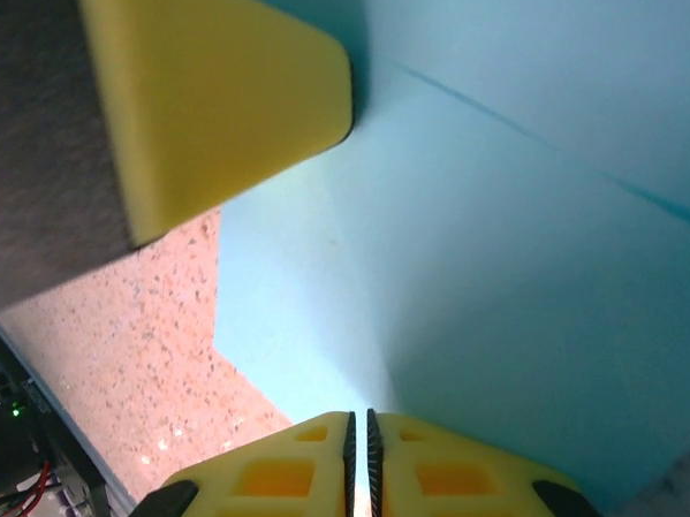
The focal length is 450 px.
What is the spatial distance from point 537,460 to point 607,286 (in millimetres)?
35

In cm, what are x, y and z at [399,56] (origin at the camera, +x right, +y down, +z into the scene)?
(0.9, -3.2, 7.1)

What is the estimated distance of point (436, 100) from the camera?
69 millimetres

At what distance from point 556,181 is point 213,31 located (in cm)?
4.9

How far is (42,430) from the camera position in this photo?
34.5 centimetres

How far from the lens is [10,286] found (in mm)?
58

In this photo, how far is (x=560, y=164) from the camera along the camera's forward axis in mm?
60

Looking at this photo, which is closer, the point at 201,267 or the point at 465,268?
the point at 465,268

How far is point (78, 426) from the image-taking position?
0.311 meters

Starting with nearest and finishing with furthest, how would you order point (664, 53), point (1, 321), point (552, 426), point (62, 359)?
point (664, 53)
point (552, 426)
point (62, 359)
point (1, 321)

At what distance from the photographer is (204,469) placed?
6.6 cm

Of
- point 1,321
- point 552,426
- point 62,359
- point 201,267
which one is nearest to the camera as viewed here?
point 552,426

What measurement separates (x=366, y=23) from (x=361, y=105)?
0.013 metres

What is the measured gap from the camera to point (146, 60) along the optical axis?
0.052m

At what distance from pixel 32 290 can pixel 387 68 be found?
61mm

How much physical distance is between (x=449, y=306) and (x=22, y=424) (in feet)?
1.292

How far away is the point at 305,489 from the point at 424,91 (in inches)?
2.49

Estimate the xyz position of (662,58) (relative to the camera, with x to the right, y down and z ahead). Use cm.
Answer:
(3.6, -2.3, 5.0)

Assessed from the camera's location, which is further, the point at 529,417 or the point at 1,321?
the point at 1,321

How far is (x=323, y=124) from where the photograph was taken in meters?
0.071

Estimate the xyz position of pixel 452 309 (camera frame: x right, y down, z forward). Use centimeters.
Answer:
(1.9, 0.9, 7.8)

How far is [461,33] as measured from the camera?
64 millimetres
